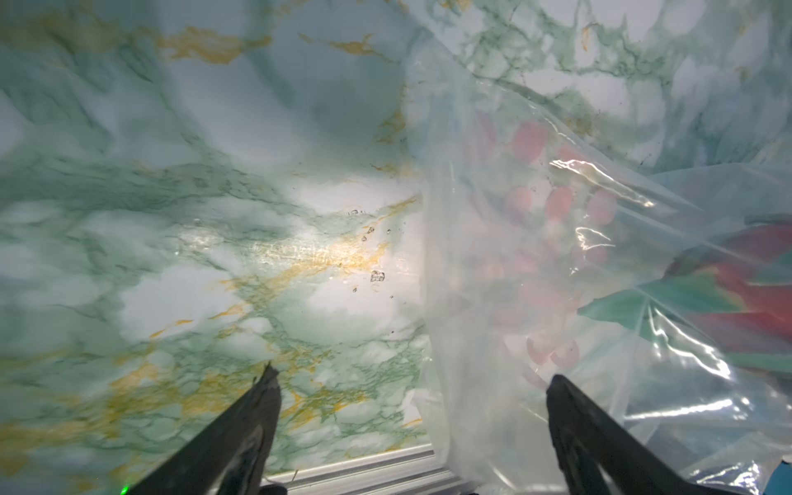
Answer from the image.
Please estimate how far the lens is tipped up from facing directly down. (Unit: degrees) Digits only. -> 33
